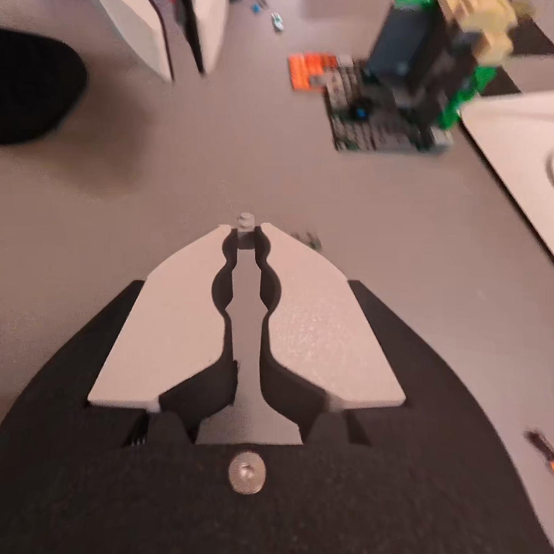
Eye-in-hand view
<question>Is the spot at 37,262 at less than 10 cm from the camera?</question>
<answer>no</answer>
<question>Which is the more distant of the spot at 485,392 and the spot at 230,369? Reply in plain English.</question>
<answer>In this photo, of the spot at 485,392 and the spot at 230,369, the more distant one is the spot at 485,392.</answer>
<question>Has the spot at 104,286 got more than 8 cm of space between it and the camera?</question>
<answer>yes</answer>
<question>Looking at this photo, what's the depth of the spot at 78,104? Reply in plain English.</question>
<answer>Measured from the camera, the spot at 78,104 is 25.5 cm away.</answer>
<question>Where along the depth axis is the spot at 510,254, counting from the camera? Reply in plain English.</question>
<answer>The camera sees the spot at 510,254 at a depth of 26.2 cm.</answer>
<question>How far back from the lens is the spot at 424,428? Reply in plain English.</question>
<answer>Relative to the camera, the spot at 424,428 sits at a depth of 6.5 cm.</answer>
